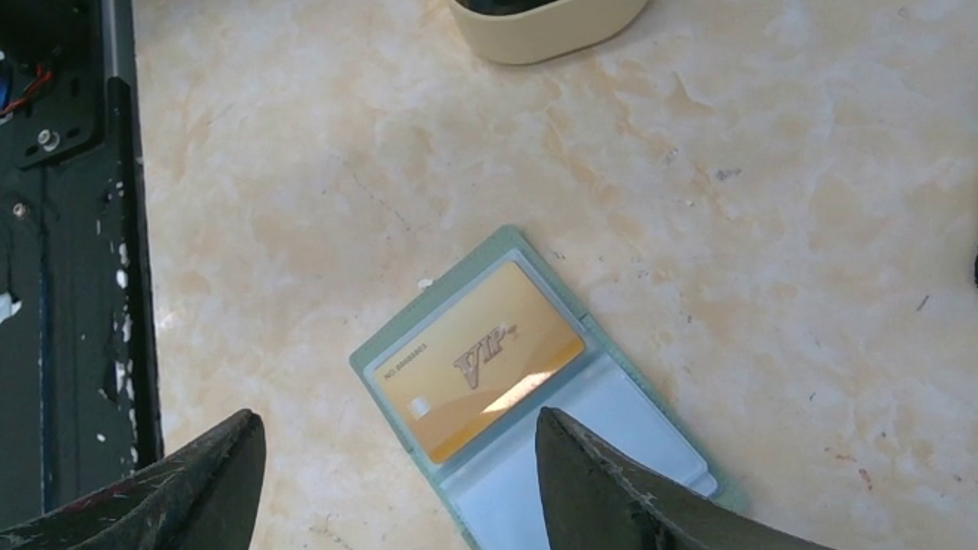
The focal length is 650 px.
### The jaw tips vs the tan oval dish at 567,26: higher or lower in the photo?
lower

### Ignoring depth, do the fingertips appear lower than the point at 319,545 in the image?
no

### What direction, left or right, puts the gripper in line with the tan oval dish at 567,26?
right

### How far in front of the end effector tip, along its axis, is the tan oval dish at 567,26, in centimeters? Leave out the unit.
22.8

